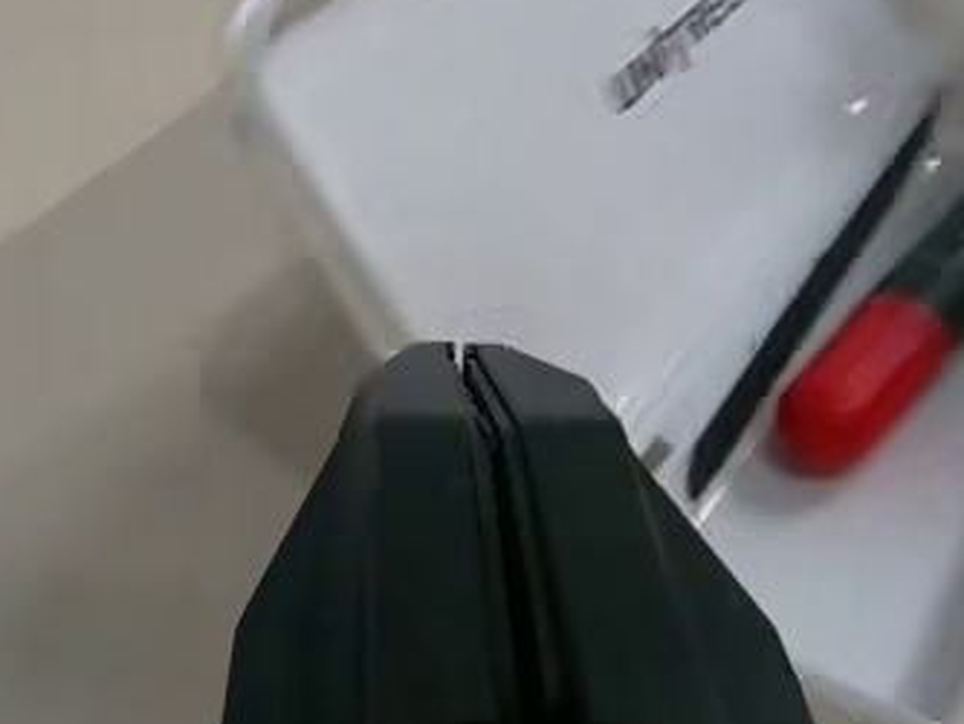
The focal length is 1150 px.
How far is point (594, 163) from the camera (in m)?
0.20
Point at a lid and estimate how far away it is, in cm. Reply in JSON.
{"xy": [574, 108], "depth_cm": 20.1}
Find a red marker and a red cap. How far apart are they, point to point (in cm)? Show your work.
Red marker: pixel (852, 392), depth ≈ 19.9 cm
Red cap: pixel (890, 348), depth ≈ 20.5 cm
Difference in the image plane ≈ 1.2 cm
Depth difference = 20.5 - 19.9 = 0.6 cm
Total distance = √(difference in the image plane² + depth difference²) = √(1.2² + 0.6²) = 1.3 cm
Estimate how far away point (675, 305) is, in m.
0.21
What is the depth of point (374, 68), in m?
0.18
